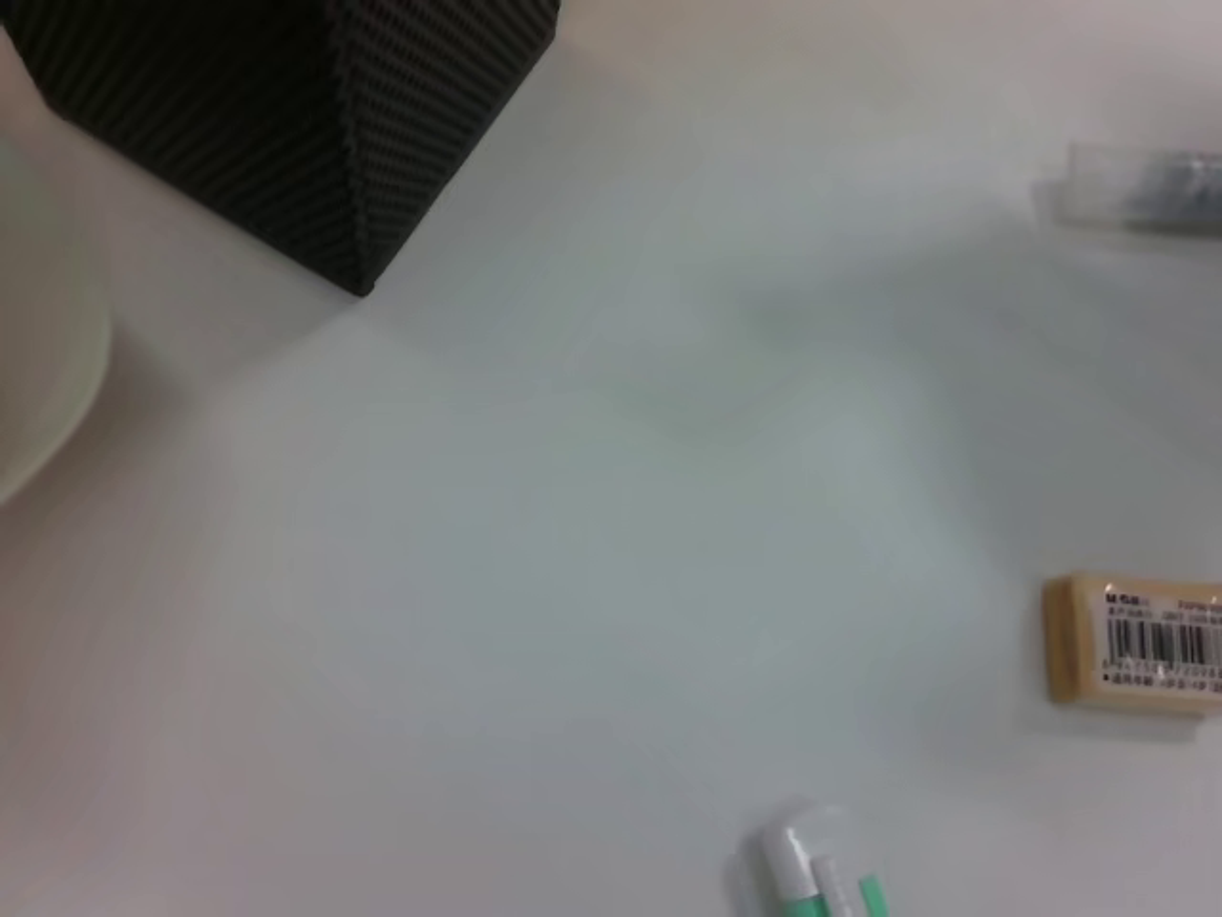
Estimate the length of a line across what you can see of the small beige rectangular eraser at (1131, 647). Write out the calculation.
Real size ≈ 2.3 cm
Edges: (1128, 710), (1135, 577)
Size in pixels = √((1135 - 1128)² + (710 - 577)²) = 133 px
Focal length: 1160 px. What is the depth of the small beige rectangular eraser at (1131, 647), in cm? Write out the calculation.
Depth = focal length × real size / size in pixels = 1160 × 2.3 / 133 = 20.1 cm
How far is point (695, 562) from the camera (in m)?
0.21
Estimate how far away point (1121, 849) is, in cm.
20.3
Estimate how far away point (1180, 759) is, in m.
0.21
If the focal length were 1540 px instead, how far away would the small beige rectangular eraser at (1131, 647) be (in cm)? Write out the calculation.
Depth = focal length × real size / size in pixels = 1540 × 2.3 / 133 = 26.6 cm
